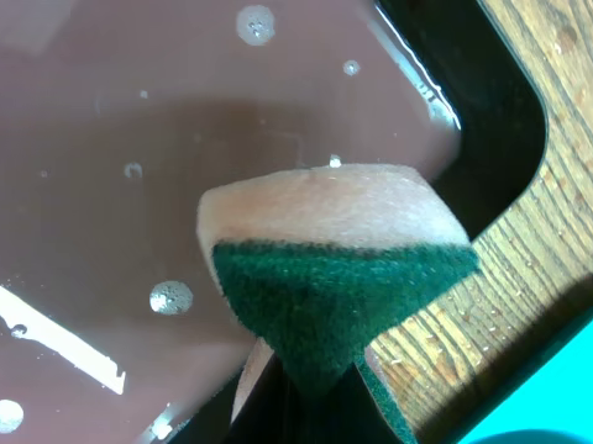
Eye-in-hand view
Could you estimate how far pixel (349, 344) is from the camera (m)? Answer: 0.074 metres.
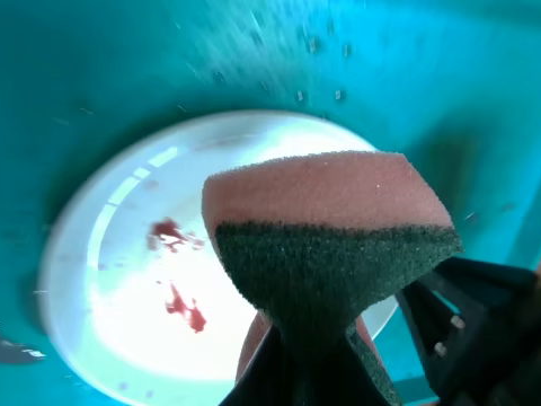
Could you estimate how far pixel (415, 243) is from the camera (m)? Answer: 0.073 metres.
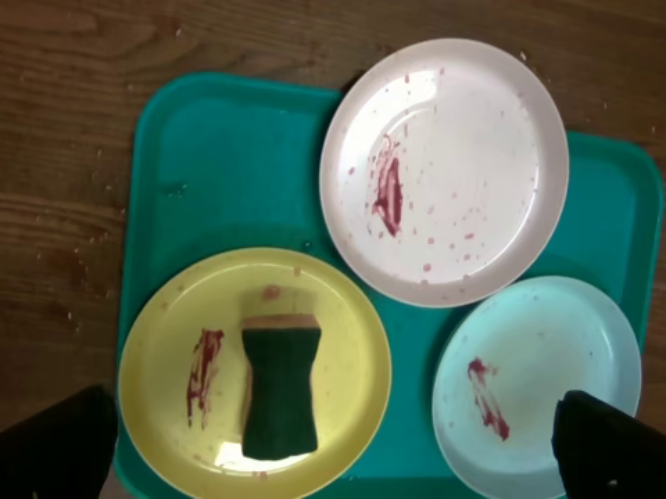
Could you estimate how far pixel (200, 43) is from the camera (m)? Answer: 0.305 metres.
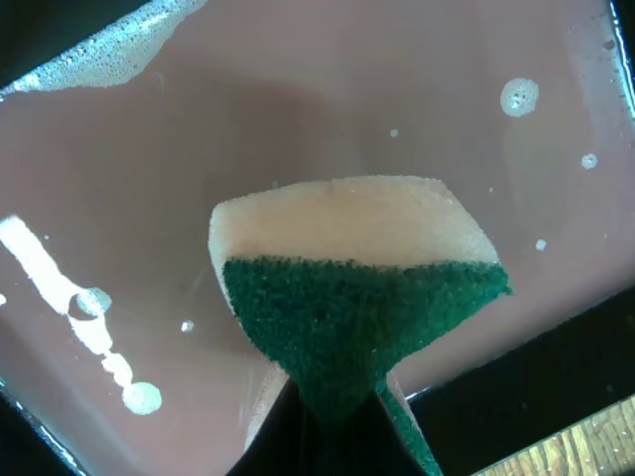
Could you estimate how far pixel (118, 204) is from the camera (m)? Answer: 0.145 metres.
